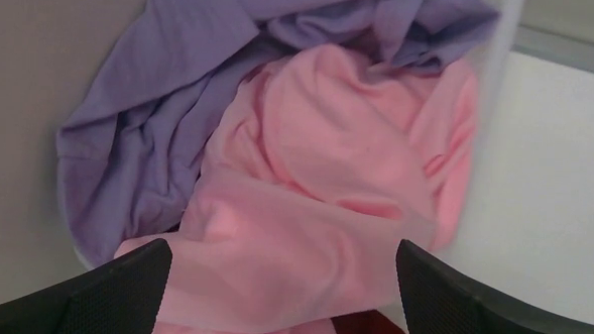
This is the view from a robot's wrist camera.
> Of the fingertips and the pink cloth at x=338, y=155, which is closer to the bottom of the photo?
The fingertips are nearer the bottom of the photo than the pink cloth at x=338, y=155.
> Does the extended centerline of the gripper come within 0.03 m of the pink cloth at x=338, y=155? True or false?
false
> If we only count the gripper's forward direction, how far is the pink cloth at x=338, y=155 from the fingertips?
Around 0.11 m to go.
